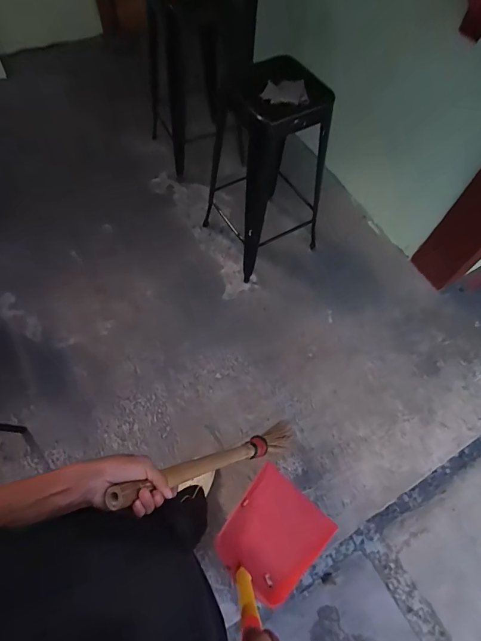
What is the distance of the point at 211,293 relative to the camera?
162.2 centimetres

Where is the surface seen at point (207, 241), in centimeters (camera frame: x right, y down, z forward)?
(-15.7, -38.2, 177.2)

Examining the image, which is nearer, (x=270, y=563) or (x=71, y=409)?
(x=270, y=563)

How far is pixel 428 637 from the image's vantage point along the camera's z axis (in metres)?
1.27

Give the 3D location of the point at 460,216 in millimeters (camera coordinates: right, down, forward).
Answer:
(866, -408, 1446)

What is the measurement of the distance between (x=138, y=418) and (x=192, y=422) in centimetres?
20.5

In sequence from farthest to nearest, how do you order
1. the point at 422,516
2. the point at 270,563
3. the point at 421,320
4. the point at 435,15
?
the point at 421,320 > the point at 422,516 > the point at 435,15 > the point at 270,563

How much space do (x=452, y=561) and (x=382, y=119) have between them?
1773mm

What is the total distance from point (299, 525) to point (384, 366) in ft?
2.46

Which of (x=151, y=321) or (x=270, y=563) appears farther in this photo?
(x=151, y=321)

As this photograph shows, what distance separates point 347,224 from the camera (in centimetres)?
171.1

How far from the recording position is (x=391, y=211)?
6.090 ft

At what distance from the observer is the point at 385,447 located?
139.1cm

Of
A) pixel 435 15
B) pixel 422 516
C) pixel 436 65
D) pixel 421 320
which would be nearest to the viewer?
pixel 435 15

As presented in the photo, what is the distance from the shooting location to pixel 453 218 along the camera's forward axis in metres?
1.47

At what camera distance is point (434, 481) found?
59.54 inches

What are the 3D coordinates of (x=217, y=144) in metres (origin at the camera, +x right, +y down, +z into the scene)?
(-0.086, -0.656, 1.371)

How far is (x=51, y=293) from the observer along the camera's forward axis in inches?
65.98

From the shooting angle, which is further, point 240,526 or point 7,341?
point 7,341

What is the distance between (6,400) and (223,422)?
0.81 meters

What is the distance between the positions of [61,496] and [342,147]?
1.73 m

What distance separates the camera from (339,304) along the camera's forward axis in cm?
162.6

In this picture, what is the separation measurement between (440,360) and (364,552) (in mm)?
815
